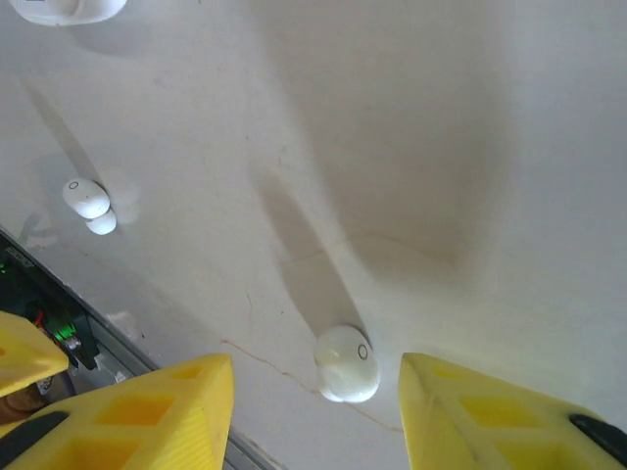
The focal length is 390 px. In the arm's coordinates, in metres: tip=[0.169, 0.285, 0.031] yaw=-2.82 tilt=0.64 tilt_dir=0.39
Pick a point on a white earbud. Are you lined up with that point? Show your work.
White earbud: pixel (347, 364)
Where the gripper would land if lowered straight down: (353, 333)
Error right in the picture ≈ 0.001 m
Error up in the picture ≈ -0.007 m
Picture right, in the arm's axes = (cos(yaw), sin(yaw)) = (cos(-2.82), sin(-2.82)) = (-0.949, -0.316)
Picture up, in the arm's axes = (-sin(yaw), cos(yaw)) = (0.316, -0.949)
Move = error right × picture right + error up × picture up = 0.001 × (-0.949, -0.316) + (-0.007) × (0.316, -0.949) = (-0.003, 0.006) m
New position = tip + move = (0.169, 0.285) + (-0.003, 0.006) = (0.166, 0.291) m
Distance to move = √((-0.003)² + 0.006²) = 0.007 m
Lined up (within 0.02 m)? 0.007 < 0.02, so yes
